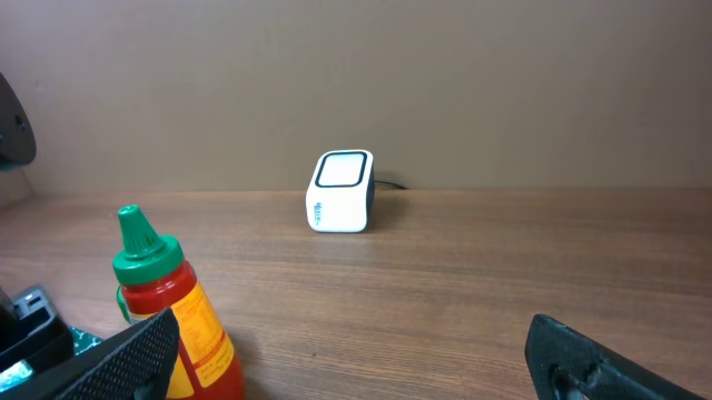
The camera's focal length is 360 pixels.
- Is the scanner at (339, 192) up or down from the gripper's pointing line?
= down
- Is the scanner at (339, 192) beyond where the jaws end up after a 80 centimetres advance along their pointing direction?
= no
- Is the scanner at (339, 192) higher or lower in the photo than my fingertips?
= higher
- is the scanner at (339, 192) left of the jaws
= yes
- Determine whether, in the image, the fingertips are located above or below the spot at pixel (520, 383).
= above
